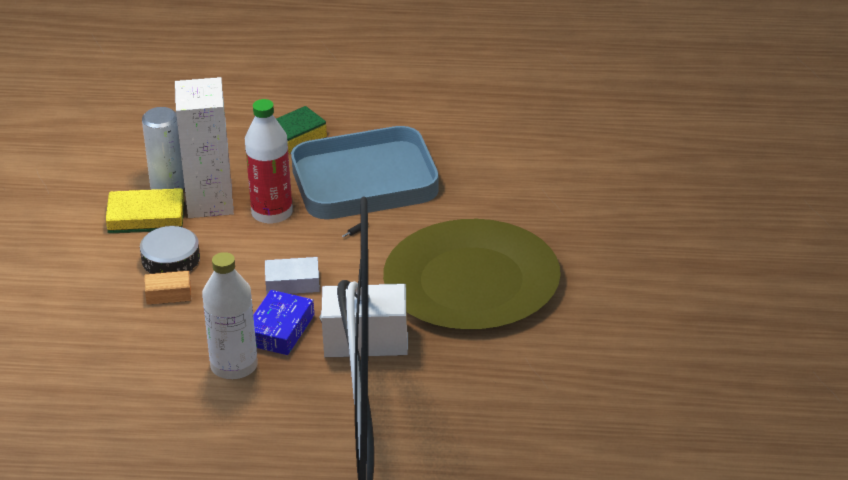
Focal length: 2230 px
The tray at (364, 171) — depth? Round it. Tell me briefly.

About 3.4 m from the camera.

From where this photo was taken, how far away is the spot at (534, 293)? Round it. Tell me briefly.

Approximately 3.2 m.

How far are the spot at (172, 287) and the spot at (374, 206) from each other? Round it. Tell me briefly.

Around 0.3 m, point to point.

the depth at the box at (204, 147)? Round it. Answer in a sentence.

It's 3.3 m away.

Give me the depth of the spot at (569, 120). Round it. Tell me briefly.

Around 3.5 m.

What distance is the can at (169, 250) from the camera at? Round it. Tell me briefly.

Looks like 3.2 m.

